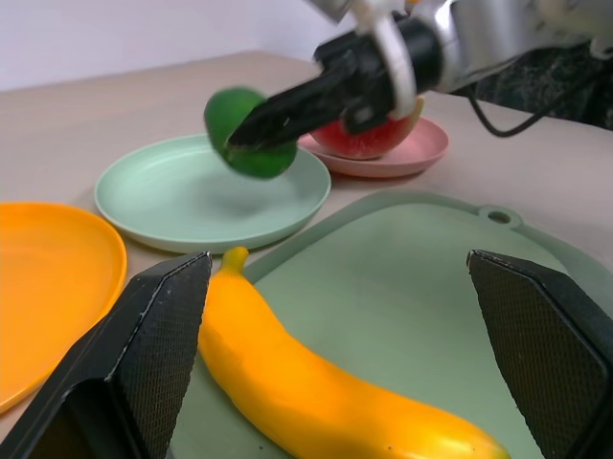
The surface at (273, 387) is how far from the camera?
Answer:
About 14.8 centimeters.
For this photo, is the surface at (39, 341) or the surface at (175, 176) closer to the camera?
Answer:
The surface at (39, 341).
The surface at (171, 341) is how far from the camera?
Answer:
About 7.4 centimeters.
From the camera, how far is the surface at (367, 371)?
Answer:
About 19.1 centimeters.
Please report the distance between the lens and the surface at (501, 204).
Answer:
About 34.6 centimeters.
What distance separates the surface at (341, 406) from the camera?
Answer:
About 14.3 centimeters.
What's the 3D distance the surface at (175, 176) to the surface at (501, 204)?
Answer:
About 30.5 centimeters.
